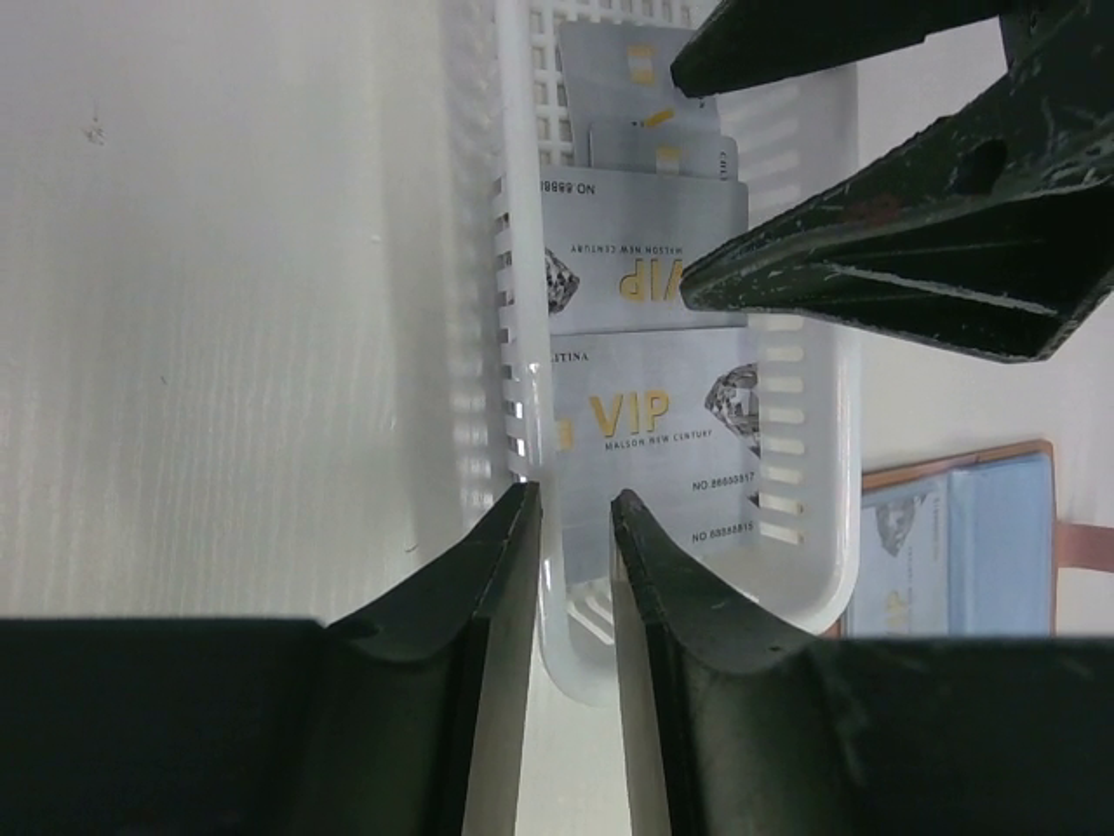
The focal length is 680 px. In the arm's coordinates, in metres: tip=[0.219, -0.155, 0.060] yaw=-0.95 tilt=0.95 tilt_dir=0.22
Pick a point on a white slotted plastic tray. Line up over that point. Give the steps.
White slotted plastic tray: pixel (791, 129)
Going straight down, the gripper lands at: (492, 485)
Gap right in the image ~ 0.084 m
Gap up in the image ~ 0.104 m
Image right, in the arm's axes = (cos(yaw), sin(yaw)) = (cos(-0.95), sin(-0.95)) = (0.582, -0.813)
Image up, in the arm's axes = (-sin(yaw), cos(yaw)) = (0.813, 0.582)
Move = gap right * image right + gap up * image up = 0.084 * (0.582, -0.813) + 0.104 * (0.813, 0.582) = (0.133, -0.008) m
Goal = tip + move = (0.219, -0.155) + (0.133, -0.008) = (0.352, -0.163) m
Distance to move = sqrt(0.133**2 + (-0.008)**2) = 0.133 m
Lined up before the move (within 0.02 m)? 0.133 >= 0.02, so no
